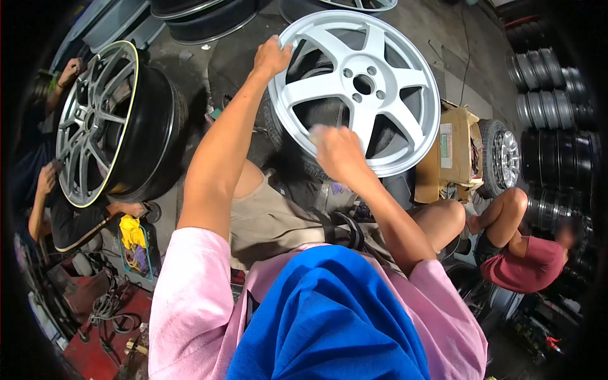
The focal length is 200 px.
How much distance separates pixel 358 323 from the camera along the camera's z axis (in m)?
0.15

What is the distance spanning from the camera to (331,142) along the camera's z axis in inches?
11.94

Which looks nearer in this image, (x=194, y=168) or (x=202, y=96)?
(x=194, y=168)

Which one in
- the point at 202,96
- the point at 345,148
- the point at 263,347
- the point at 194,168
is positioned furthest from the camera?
the point at 202,96

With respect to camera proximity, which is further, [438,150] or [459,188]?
[459,188]

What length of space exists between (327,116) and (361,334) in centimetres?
73.6

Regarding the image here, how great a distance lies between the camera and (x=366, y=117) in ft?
1.28

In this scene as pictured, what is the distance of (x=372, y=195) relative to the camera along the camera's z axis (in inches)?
11.81

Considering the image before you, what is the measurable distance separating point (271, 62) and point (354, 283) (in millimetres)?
395

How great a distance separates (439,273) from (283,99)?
0.45 m

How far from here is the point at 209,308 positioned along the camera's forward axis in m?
0.14

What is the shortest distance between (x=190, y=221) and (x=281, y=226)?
0.23m

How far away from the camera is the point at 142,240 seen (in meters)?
0.63

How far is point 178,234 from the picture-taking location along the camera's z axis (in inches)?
7.00

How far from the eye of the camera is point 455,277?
3.006ft

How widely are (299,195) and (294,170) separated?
3.86 inches

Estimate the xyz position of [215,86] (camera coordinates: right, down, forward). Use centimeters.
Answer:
(-39.0, -46.3, 64.6)

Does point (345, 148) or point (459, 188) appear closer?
point (345, 148)

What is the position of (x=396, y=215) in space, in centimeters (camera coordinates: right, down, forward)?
(14.4, 2.9, 29.8)

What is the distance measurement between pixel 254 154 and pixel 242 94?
45.5cm

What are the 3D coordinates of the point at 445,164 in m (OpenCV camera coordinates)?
(0.553, -0.134, 0.641)

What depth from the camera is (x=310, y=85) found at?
1.197 ft

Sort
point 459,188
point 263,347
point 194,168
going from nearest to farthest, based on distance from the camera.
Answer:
point 263,347, point 194,168, point 459,188
